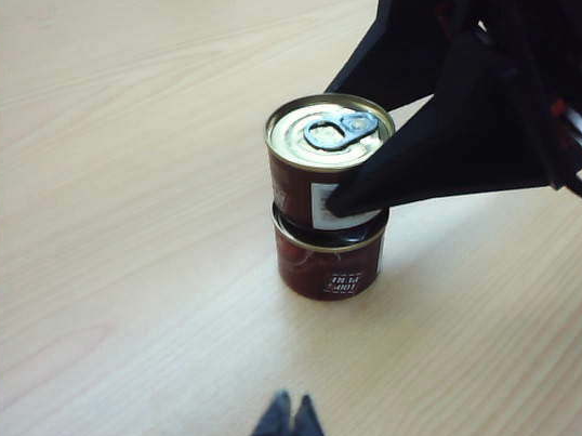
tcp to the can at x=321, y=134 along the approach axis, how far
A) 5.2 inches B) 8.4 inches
A
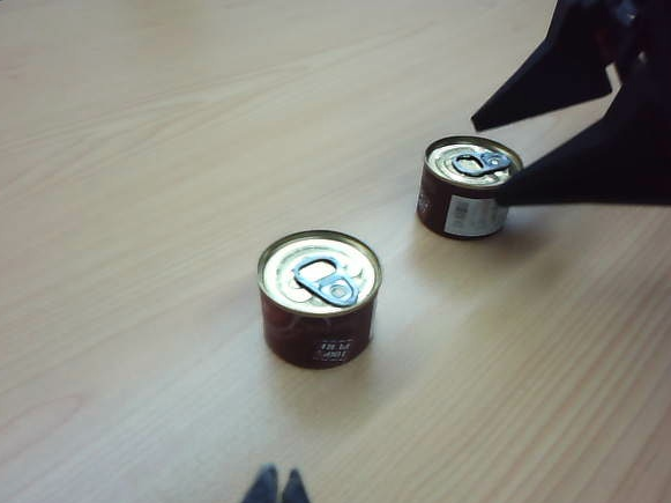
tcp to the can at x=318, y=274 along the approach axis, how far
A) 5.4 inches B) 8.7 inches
A
